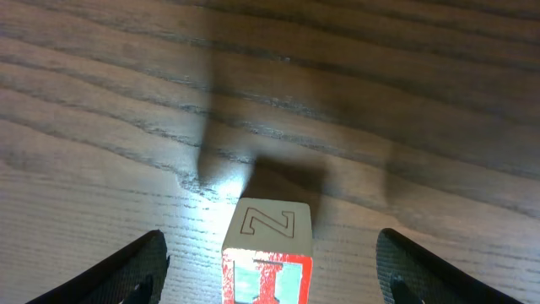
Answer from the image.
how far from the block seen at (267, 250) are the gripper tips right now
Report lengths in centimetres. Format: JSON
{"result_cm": 0.8}
